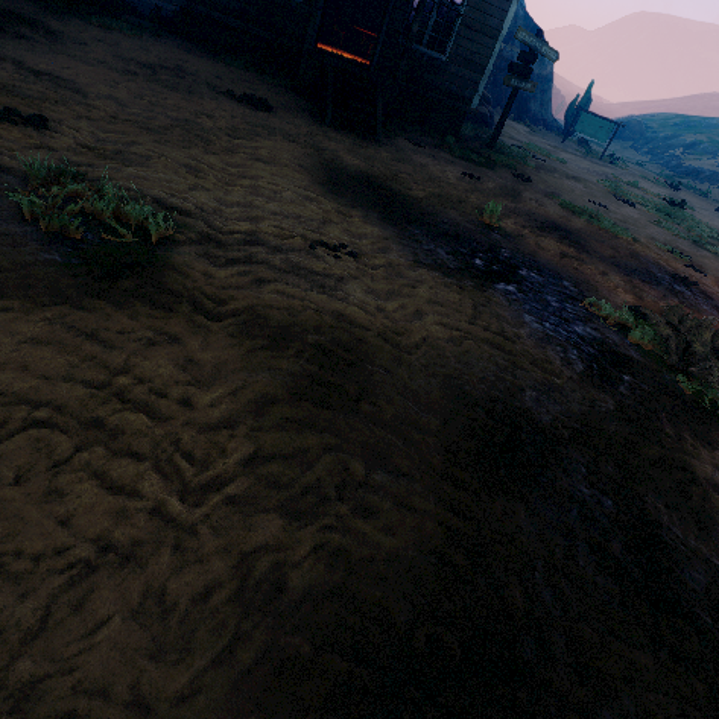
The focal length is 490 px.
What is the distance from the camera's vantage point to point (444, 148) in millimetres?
13088

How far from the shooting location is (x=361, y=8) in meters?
17.8

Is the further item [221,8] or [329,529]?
[221,8]

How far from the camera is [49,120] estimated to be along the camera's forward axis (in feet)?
17.7

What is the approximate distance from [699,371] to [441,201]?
15.3ft

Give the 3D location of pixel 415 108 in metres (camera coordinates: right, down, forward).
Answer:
(1.61, -7.13, 13.95)

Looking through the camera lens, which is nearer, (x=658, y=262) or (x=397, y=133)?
(x=658, y=262)

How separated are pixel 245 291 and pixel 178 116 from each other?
5.02 metres

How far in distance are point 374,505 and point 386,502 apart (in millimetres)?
76

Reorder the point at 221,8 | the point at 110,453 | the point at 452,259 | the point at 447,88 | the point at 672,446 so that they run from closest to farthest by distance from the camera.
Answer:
1. the point at 110,453
2. the point at 672,446
3. the point at 452,259
4. the point at 221,8
5. the point at 447,88

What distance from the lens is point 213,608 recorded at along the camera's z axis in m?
1.86

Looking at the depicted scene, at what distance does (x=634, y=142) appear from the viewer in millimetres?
54412

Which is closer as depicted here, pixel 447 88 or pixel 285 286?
pixel 285 286

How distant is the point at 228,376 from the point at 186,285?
965mm

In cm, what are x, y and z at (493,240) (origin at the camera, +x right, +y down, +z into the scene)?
(198, -175, 720)

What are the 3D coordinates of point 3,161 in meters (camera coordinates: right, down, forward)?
(-2.94, -1.63, 4.10)

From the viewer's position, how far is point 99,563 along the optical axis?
1.87 m

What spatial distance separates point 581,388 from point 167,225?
370 cm

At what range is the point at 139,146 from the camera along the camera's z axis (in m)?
5.59

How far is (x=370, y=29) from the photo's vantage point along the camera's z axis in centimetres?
1820

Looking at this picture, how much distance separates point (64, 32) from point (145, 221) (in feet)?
24.0

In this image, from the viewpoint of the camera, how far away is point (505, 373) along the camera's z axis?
12.8 ft

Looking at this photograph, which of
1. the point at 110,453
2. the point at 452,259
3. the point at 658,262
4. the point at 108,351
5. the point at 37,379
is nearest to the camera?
the point at 110,453
